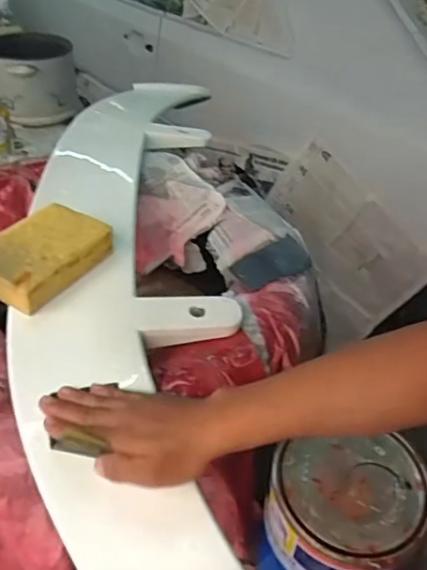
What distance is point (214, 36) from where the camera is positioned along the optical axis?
71.38 inches

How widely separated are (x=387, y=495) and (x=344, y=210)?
1085 mm

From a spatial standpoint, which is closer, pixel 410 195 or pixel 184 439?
pixel 184 439

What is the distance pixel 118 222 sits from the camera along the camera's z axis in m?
0.821

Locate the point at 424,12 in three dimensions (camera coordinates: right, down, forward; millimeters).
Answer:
(552, -712, 1335)

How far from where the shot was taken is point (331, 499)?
1.728 ft

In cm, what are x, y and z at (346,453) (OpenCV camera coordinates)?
(14.2, 17.9, 56.4)

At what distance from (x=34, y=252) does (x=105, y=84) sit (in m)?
2.145

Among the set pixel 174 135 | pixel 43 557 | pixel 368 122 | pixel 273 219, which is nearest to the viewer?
pixel 43 557

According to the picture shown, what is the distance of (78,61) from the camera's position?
8.729 ft

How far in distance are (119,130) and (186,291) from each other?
347 mm

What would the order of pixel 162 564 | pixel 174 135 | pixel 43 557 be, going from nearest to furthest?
pixel 162 564, pixel 43 557, pixel 174 135

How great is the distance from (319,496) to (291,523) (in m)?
0.039

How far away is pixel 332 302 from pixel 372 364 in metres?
1.265

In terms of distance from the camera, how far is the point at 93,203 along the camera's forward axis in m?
0.830

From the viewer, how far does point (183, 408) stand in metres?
0.483

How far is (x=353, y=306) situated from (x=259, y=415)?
4.155 ft

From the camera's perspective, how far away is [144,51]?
211.5 cm

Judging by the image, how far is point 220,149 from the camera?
1.883m

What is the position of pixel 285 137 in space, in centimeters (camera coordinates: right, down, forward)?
(21.7, -44.3, 156.3)

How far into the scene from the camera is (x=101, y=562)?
447 millimetres

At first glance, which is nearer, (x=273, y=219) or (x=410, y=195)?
(x=273, y=219)
